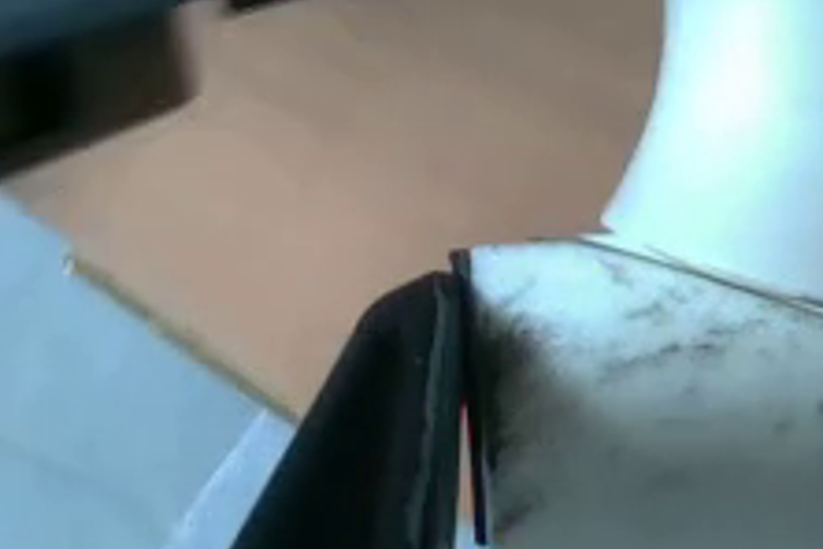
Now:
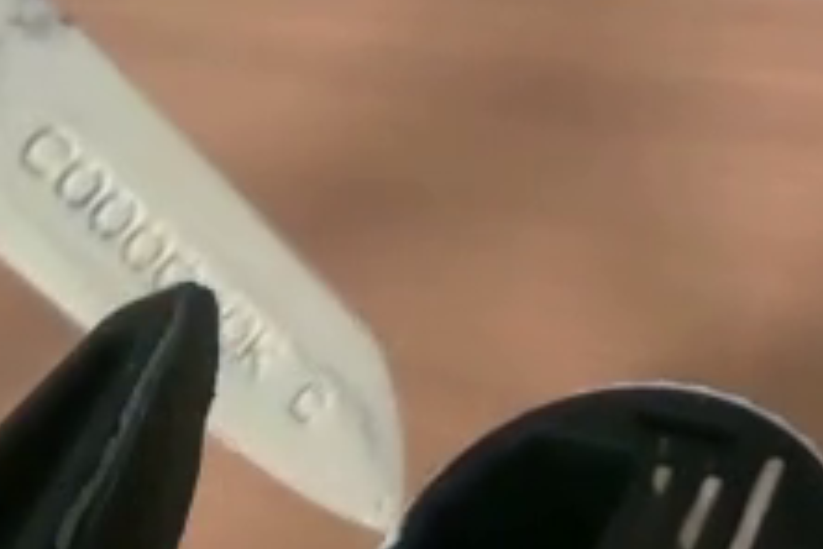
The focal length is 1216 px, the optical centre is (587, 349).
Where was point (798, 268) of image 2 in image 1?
out of view
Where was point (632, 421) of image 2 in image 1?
out of view
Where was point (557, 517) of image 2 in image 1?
out of view
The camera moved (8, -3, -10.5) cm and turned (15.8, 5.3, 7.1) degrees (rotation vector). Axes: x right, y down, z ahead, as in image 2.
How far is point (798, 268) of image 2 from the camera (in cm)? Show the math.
Match in image 1: out of view, so can't triangulate
Estimated depth: about 65.2 cm
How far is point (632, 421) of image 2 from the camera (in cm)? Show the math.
Match in image 1: out of view, so can't triangulate
Estimated depth: about 35.7 cm
